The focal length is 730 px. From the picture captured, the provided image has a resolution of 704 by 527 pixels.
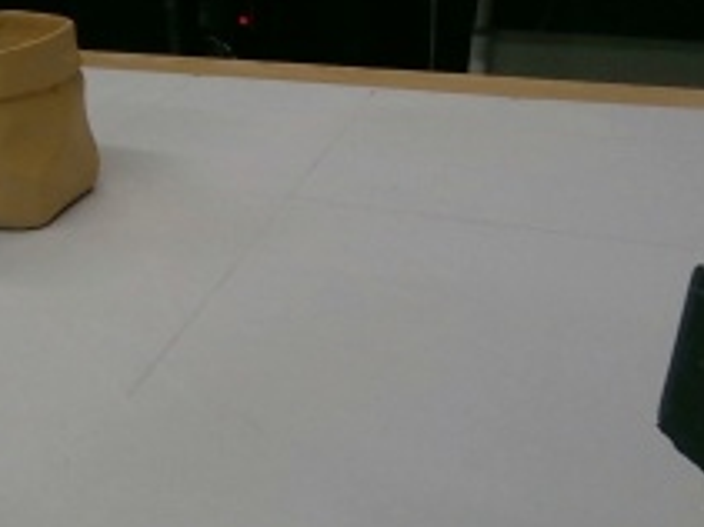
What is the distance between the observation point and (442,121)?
1.313 ft

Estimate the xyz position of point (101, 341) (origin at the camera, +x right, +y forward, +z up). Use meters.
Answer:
(-0.083, 0.232, -0.026)

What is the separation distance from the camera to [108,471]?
0.185m

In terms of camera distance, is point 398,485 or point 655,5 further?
point 655,5

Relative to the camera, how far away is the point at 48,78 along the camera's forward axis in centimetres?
27.4

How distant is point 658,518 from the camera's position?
182 mm

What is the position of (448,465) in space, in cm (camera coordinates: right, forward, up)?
(2.5, 19.4, -5.3)

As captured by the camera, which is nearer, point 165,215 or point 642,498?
point 642,498

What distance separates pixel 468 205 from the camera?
317 mm

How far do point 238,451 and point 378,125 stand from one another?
24.1cm

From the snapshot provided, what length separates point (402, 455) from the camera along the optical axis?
196 millimetres

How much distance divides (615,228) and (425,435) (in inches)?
5.61

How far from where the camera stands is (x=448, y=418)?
0.682 ft

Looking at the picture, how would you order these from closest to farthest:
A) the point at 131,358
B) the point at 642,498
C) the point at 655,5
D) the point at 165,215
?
1. the point at 642,498
2. the point at 131,358
3. the point at 165,215
4. the point at 655,5

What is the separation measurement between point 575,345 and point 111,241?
178 millimetres

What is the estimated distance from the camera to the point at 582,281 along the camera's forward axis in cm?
26.8

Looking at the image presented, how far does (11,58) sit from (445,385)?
197 millimetres

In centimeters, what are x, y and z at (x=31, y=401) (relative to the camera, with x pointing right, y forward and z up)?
(-9.6, 20.7, -4.2)

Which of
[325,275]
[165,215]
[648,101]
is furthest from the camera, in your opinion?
[648,101]

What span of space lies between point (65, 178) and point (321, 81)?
0.225 metres

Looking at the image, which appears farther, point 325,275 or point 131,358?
point 325,275

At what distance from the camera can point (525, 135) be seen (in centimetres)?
38.4

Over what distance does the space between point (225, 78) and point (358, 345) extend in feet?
0.962
